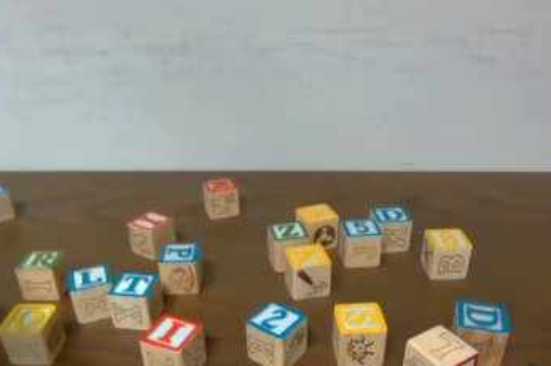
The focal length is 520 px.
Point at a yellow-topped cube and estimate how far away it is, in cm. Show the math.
Pixel: (359, 323)
Endpoints: (333, 334), (386, 334)
Size in pixels = 386 - 333 = 53 px
Actual size ≈ 3.2 cm
Distance = focal length × actual size / size in pixels = 520 × 3.2 / 53 = 31.4 cm
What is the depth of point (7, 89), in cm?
59.1
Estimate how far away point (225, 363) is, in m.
0.337
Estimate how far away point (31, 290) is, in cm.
39.7
